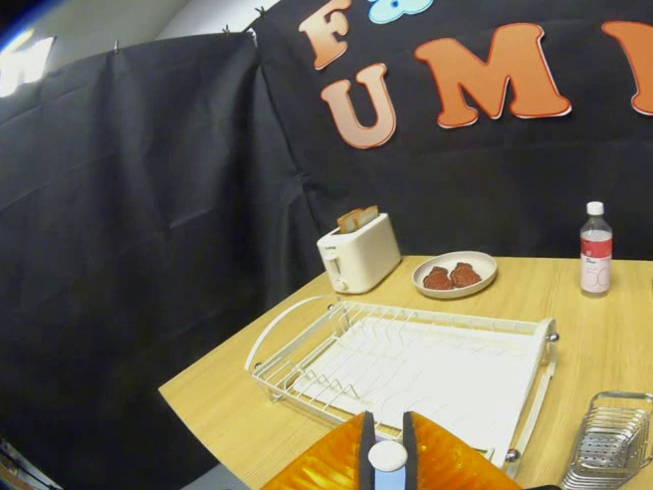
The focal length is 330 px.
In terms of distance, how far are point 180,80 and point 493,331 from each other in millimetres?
1263

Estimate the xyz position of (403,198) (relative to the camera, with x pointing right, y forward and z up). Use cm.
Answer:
(22.2, 93.6, 16.0)

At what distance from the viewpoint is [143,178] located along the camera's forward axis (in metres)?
0.922

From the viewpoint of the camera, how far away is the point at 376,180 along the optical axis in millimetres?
982

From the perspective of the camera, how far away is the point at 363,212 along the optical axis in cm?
80.0

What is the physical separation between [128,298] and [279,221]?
611 millimetres

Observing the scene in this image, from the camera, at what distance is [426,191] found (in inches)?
34.25

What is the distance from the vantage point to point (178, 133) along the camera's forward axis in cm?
97.6

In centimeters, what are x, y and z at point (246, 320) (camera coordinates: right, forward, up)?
(-30.2, 114.6, -30.5)

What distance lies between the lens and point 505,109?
2.014 ft

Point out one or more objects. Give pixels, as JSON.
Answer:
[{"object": "white-tipped spoon", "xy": [387, 456]}]

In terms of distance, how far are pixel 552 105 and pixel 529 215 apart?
1.052ft

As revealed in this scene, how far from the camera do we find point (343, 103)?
0.936m

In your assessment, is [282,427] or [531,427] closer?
[531,427]

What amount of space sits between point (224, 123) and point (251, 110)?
0.401 feet

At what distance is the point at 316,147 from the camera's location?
1.102 meters

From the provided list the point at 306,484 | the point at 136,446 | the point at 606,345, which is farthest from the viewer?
the point at 136,446

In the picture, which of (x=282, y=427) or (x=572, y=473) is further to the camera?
(x=282, y=427)
